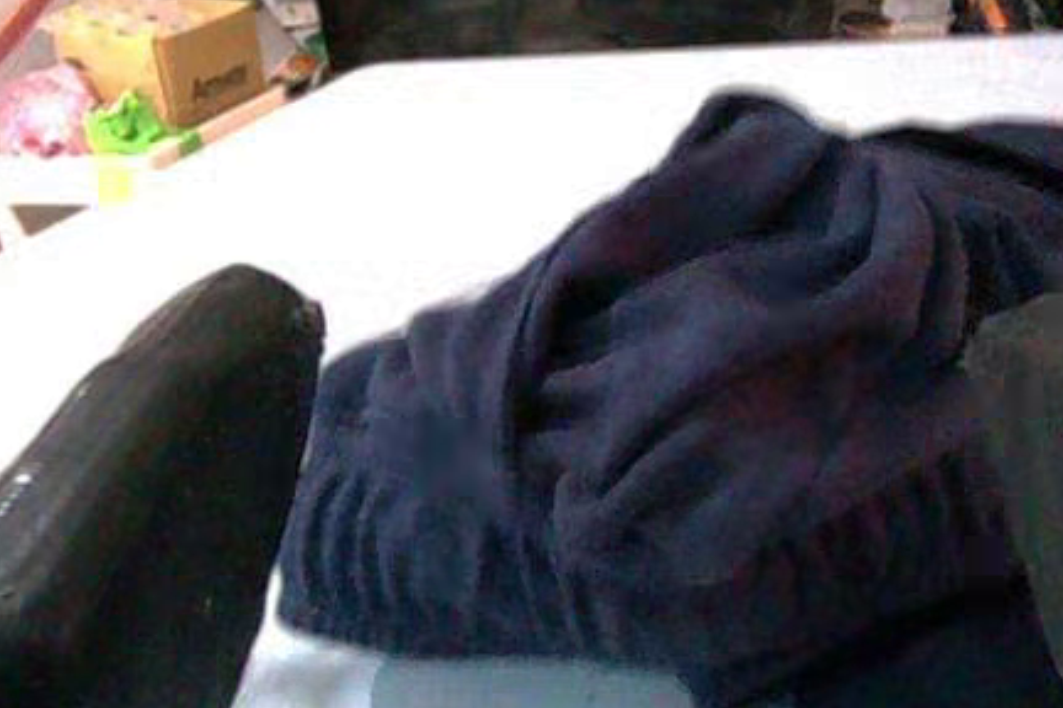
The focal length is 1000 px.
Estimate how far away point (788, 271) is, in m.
0.156
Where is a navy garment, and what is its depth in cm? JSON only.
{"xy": [687, 453], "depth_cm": 14.1}
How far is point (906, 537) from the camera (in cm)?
16.0
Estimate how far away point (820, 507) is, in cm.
14.7
